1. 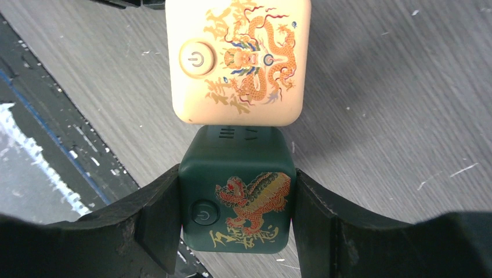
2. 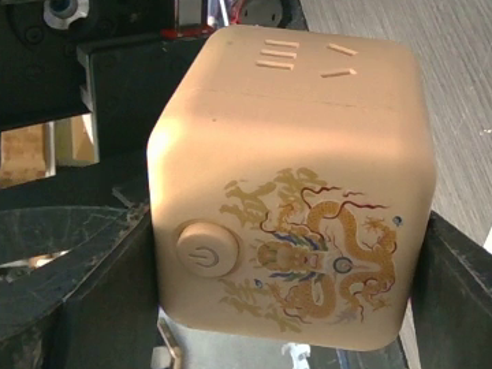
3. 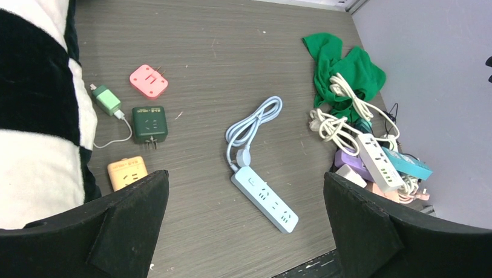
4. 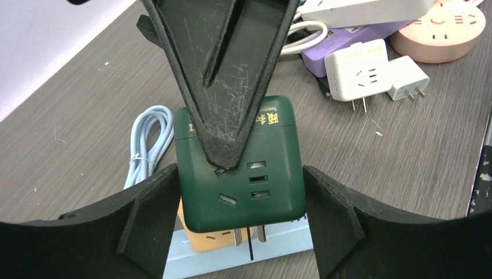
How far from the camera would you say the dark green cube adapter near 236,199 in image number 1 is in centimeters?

11.7 centimetres

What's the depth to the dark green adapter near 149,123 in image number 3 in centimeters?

47.5 centimetres

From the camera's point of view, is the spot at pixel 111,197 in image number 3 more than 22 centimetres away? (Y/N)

N

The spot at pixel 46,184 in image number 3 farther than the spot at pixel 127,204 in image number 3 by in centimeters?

20.2 centimetres

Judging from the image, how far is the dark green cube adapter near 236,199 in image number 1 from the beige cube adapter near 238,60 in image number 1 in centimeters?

6.2 centimetres

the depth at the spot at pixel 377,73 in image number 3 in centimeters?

84.5 centimetres

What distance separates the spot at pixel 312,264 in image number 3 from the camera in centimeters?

58.4 centimetres

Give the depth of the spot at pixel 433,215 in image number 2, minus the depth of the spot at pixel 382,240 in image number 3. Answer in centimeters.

4.7 centimetres

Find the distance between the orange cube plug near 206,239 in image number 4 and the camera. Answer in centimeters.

21.5 centimetres

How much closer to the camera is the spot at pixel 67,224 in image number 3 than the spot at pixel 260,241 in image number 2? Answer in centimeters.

5.0 centimetres

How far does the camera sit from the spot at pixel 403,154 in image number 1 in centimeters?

17.7 centimetres

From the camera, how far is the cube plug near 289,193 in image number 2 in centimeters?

11.1 centimetres

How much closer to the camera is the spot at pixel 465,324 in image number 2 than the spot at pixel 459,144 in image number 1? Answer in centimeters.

7.1 centimetres

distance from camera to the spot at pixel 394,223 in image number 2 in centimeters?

11.1 centimetres

